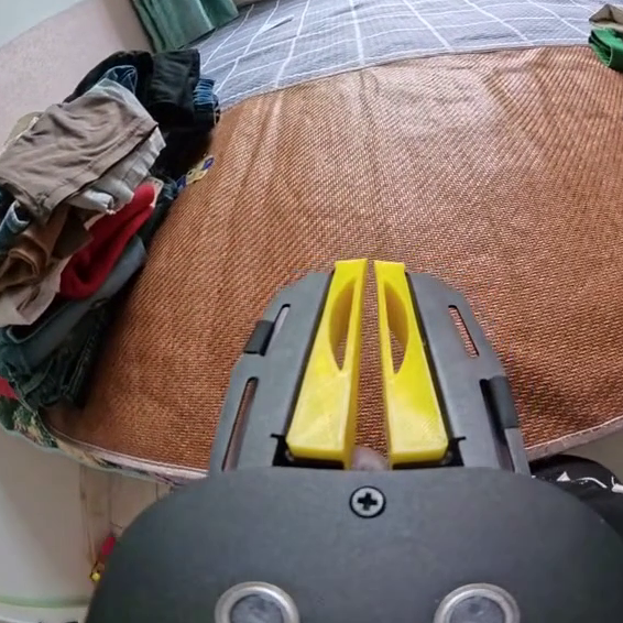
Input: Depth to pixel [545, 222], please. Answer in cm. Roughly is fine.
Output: 54 cm
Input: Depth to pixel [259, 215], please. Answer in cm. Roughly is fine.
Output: 87 cm
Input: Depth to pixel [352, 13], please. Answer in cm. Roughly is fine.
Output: 156 cm
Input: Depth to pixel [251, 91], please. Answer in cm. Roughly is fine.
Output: 130 cm
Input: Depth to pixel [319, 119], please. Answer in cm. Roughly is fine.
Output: 101 cm
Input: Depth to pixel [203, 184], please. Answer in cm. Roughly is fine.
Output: 104 cm
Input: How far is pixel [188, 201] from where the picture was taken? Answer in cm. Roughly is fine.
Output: 102 cm
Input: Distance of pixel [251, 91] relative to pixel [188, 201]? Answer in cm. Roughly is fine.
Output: 76 cm
